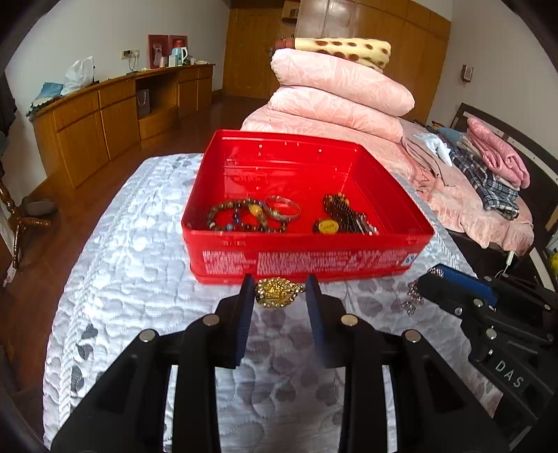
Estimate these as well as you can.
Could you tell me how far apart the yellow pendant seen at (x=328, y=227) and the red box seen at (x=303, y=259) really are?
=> about 9.4 centimetres
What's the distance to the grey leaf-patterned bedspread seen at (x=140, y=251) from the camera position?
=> about 19.7 centimetres
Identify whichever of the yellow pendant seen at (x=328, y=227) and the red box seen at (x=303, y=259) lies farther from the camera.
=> the yellow pendant
